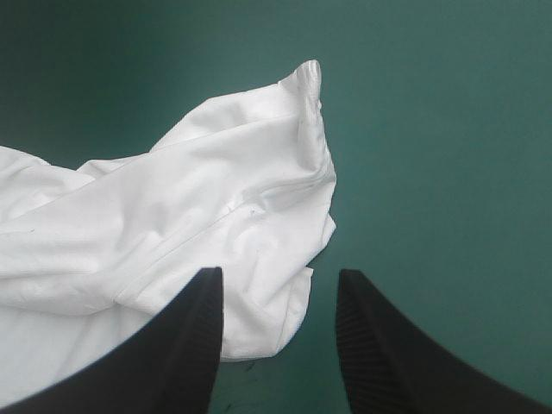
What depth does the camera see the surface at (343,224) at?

about 34.9 cm

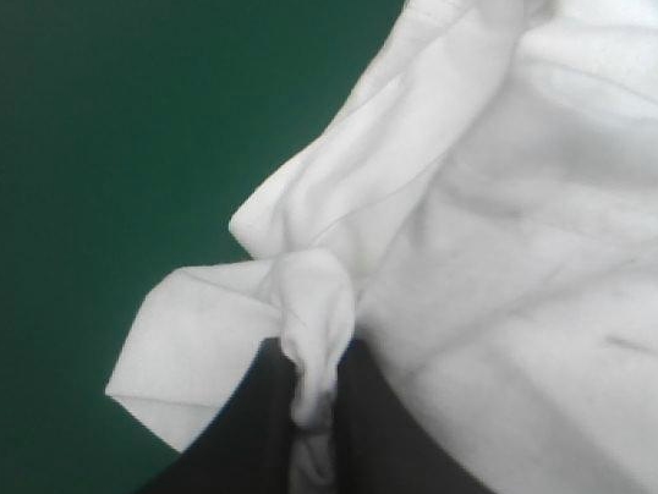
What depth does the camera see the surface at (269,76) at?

about 22.2 cm

